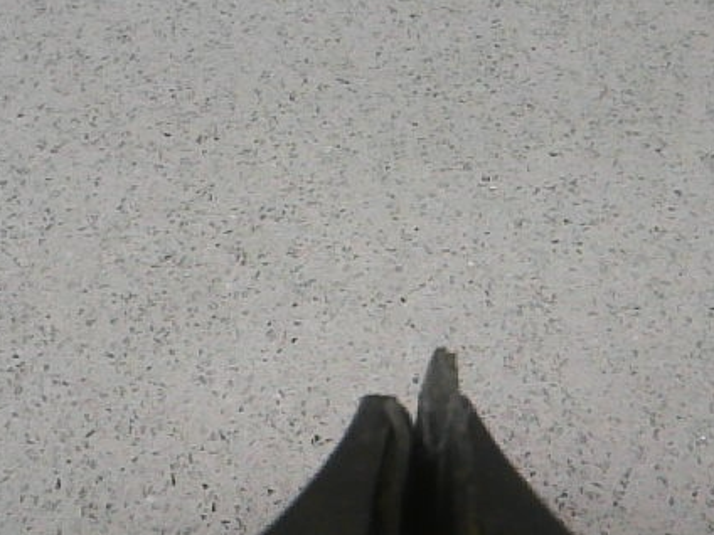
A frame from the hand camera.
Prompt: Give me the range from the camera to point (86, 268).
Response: 33.0 cm

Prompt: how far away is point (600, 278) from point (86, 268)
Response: 19.8 cm

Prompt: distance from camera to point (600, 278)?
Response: 31.2 cm

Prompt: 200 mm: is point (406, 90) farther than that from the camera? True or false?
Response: True

